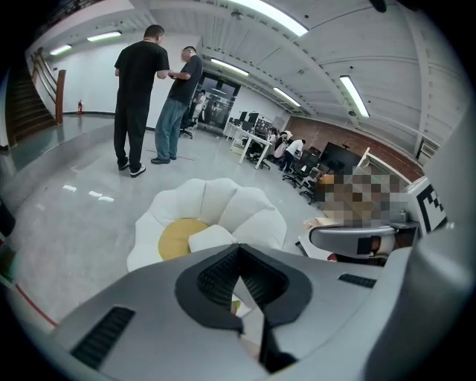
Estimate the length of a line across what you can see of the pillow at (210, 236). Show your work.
Physical size ≈ 21.5 cm
Endpoints: (188, 242), (229, 232)
Size in pixels = √((229 - 188)² + (242 - 232)²) = 42 px
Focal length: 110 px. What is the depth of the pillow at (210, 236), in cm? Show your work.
Distance = focal length · physical size / size in pixels = 110 · 21.5 / 42 = 56.3 cm
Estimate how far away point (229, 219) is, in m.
0.66
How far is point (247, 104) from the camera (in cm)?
429.7
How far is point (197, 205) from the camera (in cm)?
73.3
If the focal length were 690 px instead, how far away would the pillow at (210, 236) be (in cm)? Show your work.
Distance = focal length · physical size / size in pixels = 690 · 21.5 / 42 = 353.2 cm
